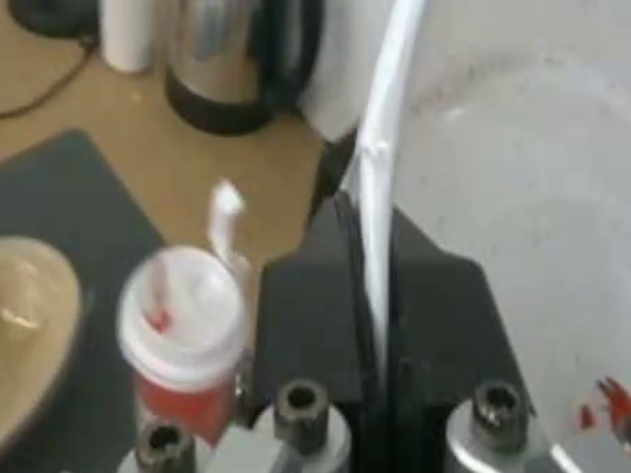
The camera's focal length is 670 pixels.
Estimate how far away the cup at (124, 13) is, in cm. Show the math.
Actual size ≈ 6.7 cm
Opposite edges: (101, 13), (154, 13)
Size in pixels = 154 - 101 = 53 px
Depth = focal length * actual size / size in pixels = 670 * 6.7 / 53 = 84.7 cm
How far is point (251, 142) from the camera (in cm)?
87.4
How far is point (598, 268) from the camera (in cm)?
19.4
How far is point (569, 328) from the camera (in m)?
0.189
